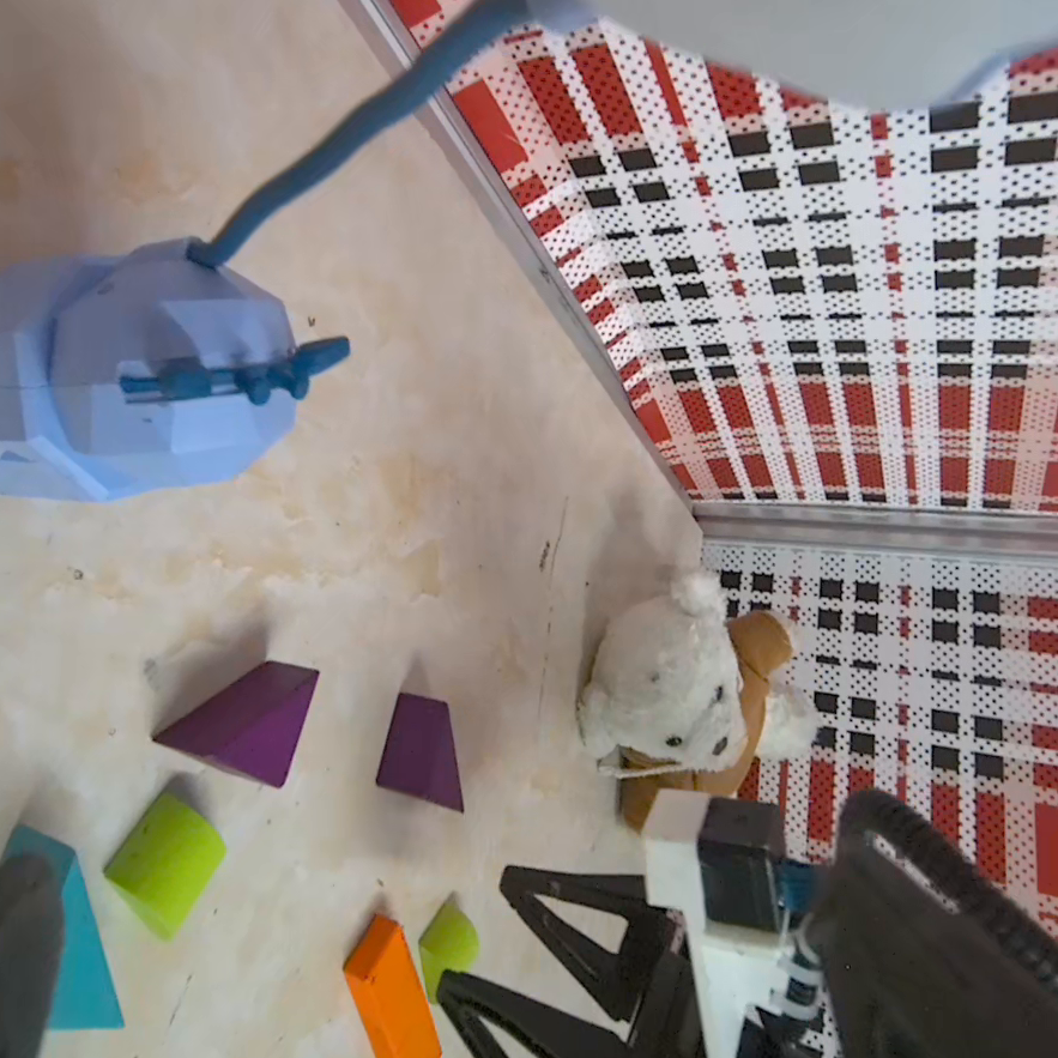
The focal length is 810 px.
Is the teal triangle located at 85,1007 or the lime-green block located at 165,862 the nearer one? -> The teal triangle
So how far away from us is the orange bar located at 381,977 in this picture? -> 37.1 centimetres
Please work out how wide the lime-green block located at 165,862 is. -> 3.1 centimetres
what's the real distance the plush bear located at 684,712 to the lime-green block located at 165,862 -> 40.7 centimetres
